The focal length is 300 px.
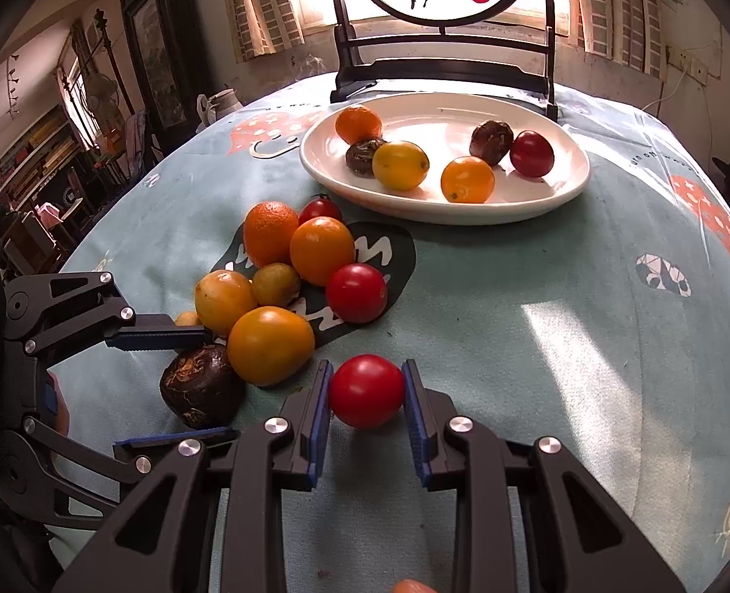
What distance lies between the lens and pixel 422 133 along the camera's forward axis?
275 millimetres

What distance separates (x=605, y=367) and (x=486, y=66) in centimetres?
46.1

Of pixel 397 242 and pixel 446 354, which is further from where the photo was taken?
pixel 397 242

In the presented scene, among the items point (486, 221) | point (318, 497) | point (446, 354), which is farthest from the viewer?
point (486, 221)

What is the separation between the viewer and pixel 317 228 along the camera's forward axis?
157 mm

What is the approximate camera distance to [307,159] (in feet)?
0.675

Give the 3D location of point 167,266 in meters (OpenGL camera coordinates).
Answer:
(-0.173, 0.026, -0.218)

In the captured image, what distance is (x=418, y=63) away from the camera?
37.3 centimetres

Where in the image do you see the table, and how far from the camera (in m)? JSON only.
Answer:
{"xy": [543, 317], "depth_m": 0.131}

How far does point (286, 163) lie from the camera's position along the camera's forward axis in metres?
0.290

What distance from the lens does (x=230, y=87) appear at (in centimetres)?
117.9

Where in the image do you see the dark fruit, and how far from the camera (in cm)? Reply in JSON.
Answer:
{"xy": [202, 387], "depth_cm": 11.9}

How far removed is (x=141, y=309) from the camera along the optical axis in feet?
0.634

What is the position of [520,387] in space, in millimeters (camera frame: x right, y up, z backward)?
(68, -40, -114)

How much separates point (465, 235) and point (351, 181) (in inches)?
4.05

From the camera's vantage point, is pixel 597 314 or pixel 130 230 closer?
pixel 597 314

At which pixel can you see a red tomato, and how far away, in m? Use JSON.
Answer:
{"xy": [366, 390], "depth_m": 0.102}

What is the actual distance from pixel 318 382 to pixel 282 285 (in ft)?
0.240

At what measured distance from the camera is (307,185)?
24.9cm

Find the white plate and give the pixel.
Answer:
(562, 191)

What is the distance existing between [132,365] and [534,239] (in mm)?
287
